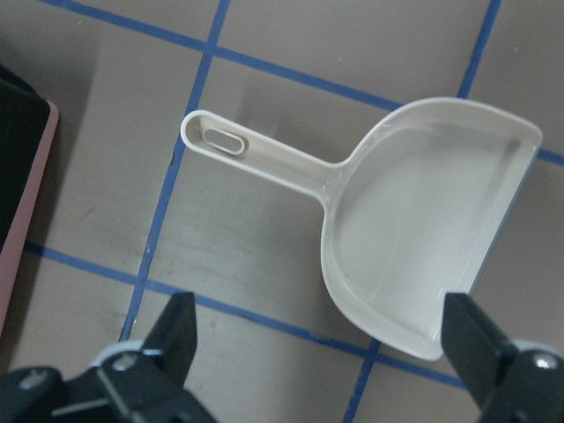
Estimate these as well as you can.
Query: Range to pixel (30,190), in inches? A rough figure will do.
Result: 15 in.
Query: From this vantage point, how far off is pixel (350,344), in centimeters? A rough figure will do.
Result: 40 cm.
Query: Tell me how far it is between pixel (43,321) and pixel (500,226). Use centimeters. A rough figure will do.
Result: 46 cm.
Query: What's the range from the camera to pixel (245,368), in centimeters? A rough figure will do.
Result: 40 cm.
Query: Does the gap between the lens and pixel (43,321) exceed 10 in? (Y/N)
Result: Y.
